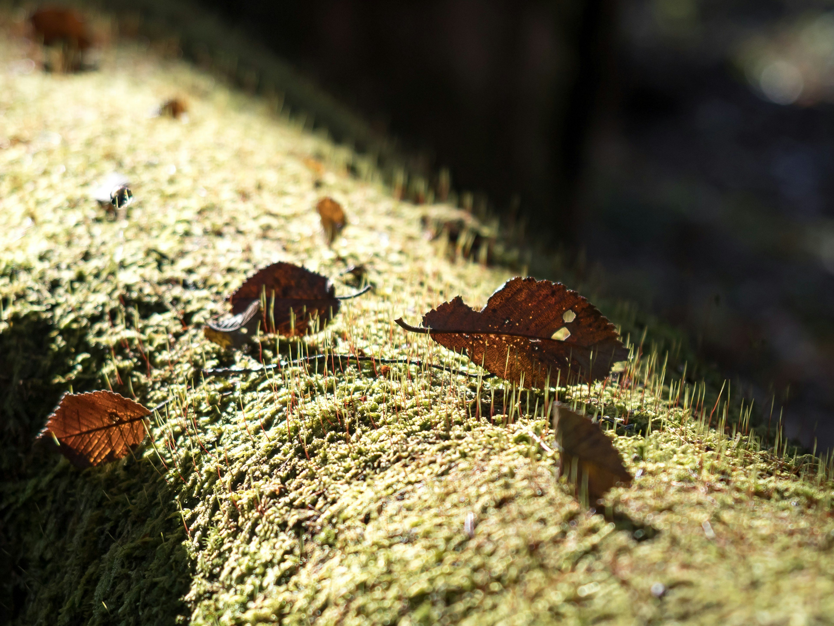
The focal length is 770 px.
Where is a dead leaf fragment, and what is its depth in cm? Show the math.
Location: (530, 334)
Opposite edges: (396, 320), (626, 350)
Size in pixels = sqrt((626 - 396)^2 + (350 - 320)^2) = 232 px
True size: about 5.8 cm
Distance = focal length * true size / size in pixels = 770 * 5.8 / 232 = 19.2 cm
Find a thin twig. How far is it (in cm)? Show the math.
Location: (338, 356)
Opposite edges: (203, 371), (493, 374)
Size in pixels = sqrt((493 - 203)^2 + (374 - 371)^2) = 290 px
True size: about 7.9 cm
Distance = focal length * true size / size in pixels = 770 * 7.9 / 290 = 21.0 cm
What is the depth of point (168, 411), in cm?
20.1
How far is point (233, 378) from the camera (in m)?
0.20
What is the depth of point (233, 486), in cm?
18.0
